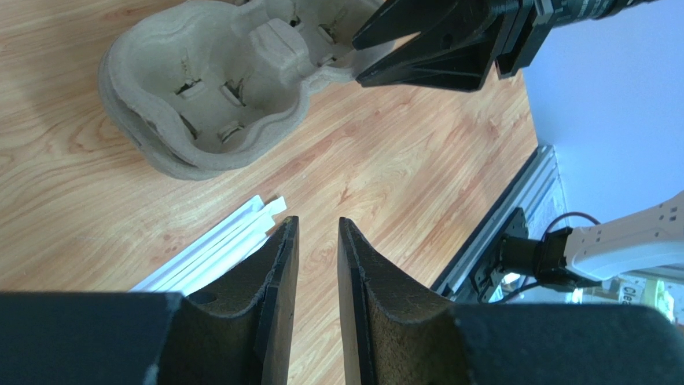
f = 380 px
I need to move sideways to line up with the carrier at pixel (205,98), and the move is 82 mm left.
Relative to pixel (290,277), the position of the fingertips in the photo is higher.
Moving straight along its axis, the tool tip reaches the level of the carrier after 135 mm.
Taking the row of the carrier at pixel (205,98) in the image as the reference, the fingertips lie below it.
